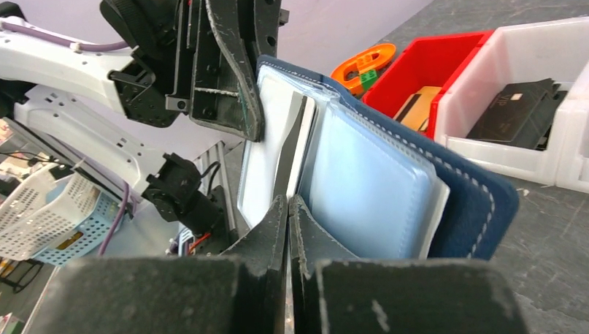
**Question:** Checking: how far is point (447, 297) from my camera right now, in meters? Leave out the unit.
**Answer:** 0.032

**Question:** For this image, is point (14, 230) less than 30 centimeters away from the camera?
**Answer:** no

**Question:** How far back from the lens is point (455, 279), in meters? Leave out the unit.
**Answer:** 0.033

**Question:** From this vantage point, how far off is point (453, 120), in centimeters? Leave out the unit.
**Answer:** 36.6

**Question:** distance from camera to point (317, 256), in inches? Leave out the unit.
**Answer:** 3.1

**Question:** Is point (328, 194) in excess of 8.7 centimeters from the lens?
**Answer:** yes

